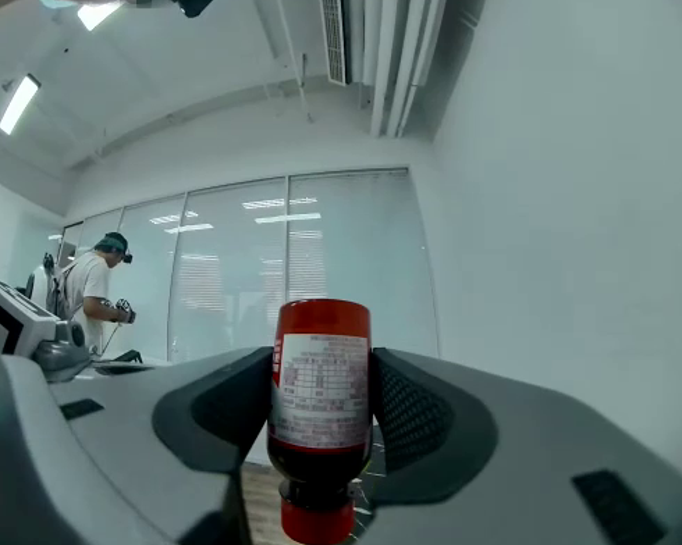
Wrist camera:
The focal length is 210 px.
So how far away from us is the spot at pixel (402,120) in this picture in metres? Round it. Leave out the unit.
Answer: 1.7
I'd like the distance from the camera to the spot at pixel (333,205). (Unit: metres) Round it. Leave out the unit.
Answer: 1.8
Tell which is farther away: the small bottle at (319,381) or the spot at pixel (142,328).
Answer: spot at pixel (142,328)
